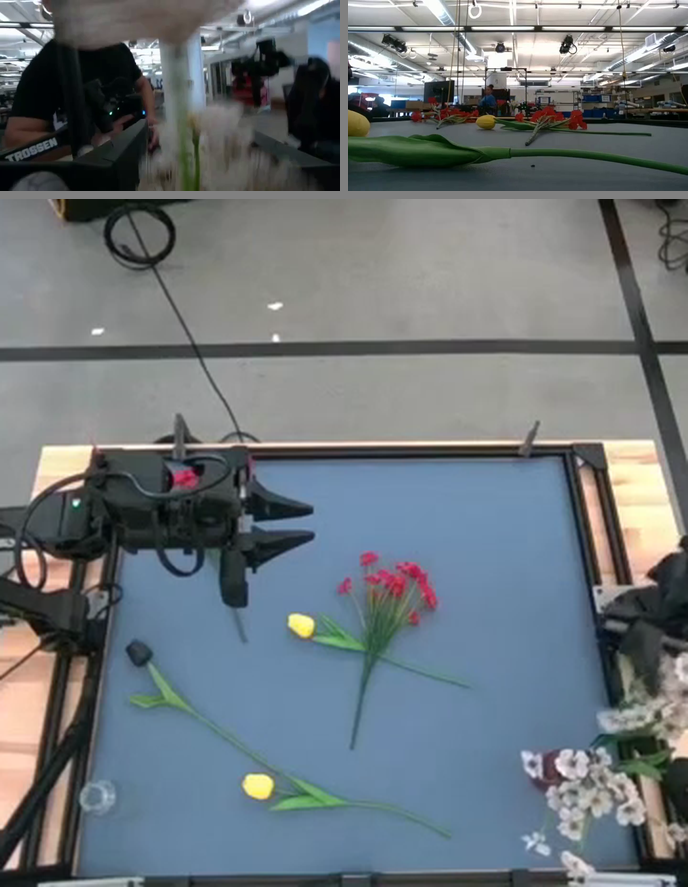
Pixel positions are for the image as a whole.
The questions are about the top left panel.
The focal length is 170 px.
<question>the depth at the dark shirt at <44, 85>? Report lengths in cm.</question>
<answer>52.3 centimeters</answer>
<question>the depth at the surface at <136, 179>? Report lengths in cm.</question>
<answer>8.3 centimeters</answer>
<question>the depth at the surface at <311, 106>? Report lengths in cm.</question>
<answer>77.4 centimeters</answer>
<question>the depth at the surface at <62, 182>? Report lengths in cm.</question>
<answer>3.5 centimeters</answer>
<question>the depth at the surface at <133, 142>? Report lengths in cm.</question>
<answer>7.7 centimeters</answer>
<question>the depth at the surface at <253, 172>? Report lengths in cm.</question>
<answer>7.6 centimeters</answer>
